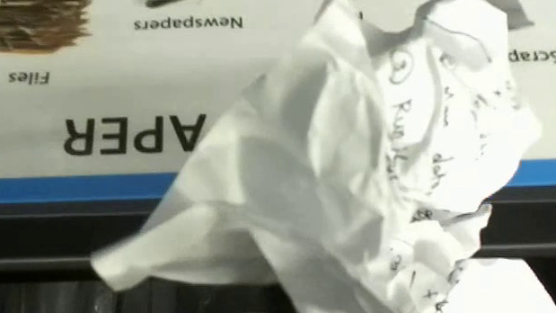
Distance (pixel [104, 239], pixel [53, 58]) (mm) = 93
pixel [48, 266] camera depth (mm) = 227
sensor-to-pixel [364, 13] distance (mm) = 305
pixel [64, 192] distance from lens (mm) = 241
